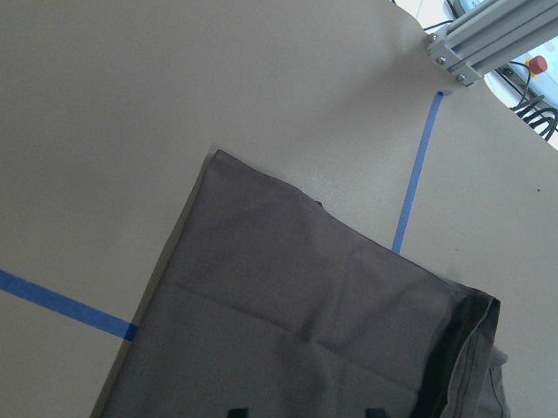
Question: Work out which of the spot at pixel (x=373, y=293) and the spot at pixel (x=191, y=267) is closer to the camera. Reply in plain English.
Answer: That would be the spot at pixel (x=191, y=267).

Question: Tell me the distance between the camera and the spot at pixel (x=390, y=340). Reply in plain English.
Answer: It's 36.1 centimetres away.

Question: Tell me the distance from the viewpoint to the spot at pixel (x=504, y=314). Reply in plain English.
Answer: Somewhere near 43.7 centimetres.

